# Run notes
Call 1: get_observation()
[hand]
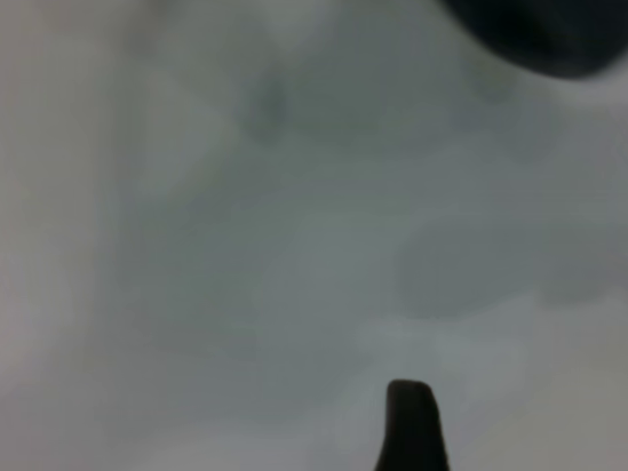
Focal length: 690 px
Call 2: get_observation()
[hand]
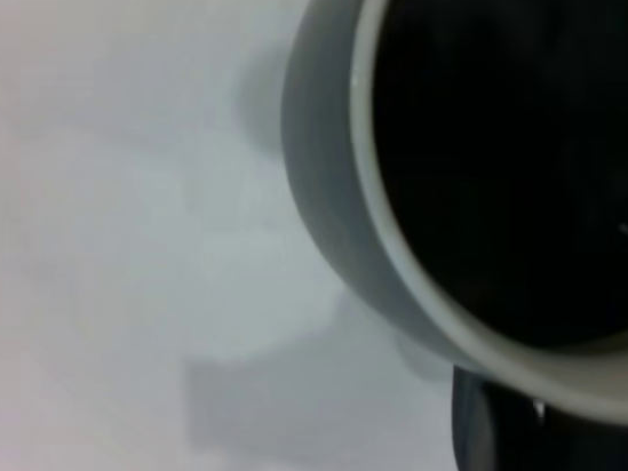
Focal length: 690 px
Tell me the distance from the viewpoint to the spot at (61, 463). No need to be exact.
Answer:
8 inches
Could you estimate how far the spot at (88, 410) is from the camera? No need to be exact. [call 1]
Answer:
8 inches
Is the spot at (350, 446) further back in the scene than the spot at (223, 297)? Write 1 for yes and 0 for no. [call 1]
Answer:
1
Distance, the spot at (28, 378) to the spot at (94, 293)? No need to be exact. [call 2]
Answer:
1 inch
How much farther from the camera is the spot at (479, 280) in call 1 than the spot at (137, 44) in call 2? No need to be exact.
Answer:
1 inch
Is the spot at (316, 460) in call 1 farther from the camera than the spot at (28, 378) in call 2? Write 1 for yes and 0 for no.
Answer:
1
